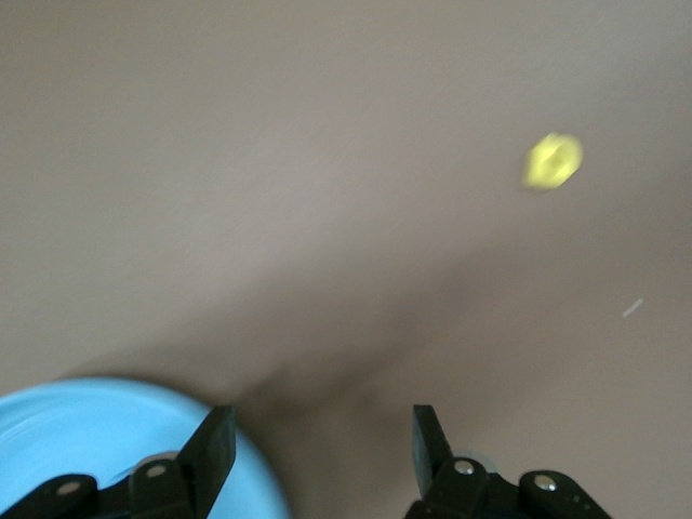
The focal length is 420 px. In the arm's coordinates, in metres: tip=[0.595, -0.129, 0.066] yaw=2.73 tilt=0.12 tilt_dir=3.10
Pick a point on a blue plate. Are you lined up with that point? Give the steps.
Blue plate: pixel (84, 426)
Where the gripper would land: (316, 366)
Offset right in the image ≈ -0.122 m
Offset up in the image ≈ -0.023 m
Image right, in the arm's axes = (cos(yaw), sin(yaw)) = (cos(2.73), sin(2.73)) = (-0.916, 0.400)
Image up, in the arm's axes = (-sin(yaw), cos(yaw)) = (-0.400, -0.916)
Move = offset right × image right + offset up × image up = -0.122 × (-0.916, 0.400) + (-0.023) × (-0.400, -0.916) = (0.121, -0.028) m
Goal = tip + move = (0.595, -0.129) + (0.121, -0.028) = (0.716, -0.157) m
Length of the move = √(0.121² + (-0.028)²) = 0.124 m
Lined up (within 0.02 m)? 0.124 ≥ 0.02, so no
